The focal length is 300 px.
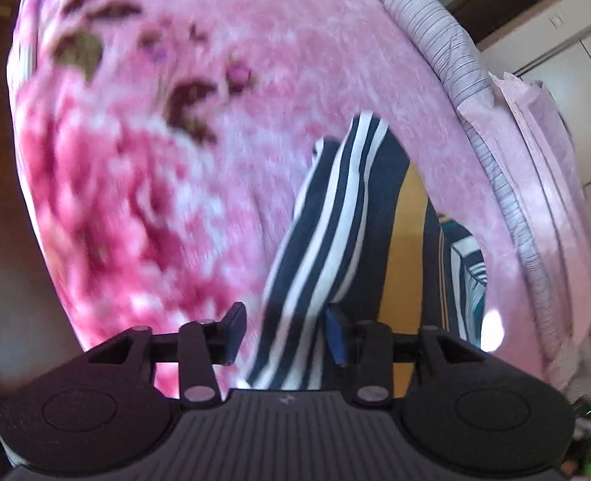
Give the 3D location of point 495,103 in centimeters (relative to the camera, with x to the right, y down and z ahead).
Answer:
(49.5, -33.3, 54.6)

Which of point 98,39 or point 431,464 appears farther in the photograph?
point 98,39

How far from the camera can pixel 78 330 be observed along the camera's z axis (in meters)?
0.124

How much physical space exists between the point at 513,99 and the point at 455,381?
741 mm

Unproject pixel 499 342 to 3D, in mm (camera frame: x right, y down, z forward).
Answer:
(402, 200, 456)

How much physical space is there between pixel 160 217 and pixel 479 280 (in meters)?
0.336

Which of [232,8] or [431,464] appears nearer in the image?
[431,464]

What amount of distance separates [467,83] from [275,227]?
26.78 inches

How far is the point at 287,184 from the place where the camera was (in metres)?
0.240

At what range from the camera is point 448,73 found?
1.983 ft

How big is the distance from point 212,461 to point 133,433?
0.018 metres

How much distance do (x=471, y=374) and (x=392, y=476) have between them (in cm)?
3.8

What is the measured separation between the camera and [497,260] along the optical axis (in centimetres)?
52.3

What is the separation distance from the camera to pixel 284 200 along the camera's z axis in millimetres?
233

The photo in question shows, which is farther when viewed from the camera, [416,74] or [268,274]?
[416,74]

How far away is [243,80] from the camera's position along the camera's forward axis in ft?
0.805

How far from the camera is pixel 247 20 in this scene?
0.280 metres

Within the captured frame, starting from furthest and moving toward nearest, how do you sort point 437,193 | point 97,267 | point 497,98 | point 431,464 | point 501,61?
point 501,61, point 497,98, point 437,193, point 97,267, point 431,464

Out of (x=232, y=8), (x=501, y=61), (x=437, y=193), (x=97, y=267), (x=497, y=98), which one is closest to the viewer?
(x=97, y=267)

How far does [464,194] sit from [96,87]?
0.581 m

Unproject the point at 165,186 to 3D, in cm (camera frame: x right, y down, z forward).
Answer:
(-8.2, -3.4, 17.3)

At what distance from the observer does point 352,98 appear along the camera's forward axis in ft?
1.172

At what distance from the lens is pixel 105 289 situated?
0.443ft
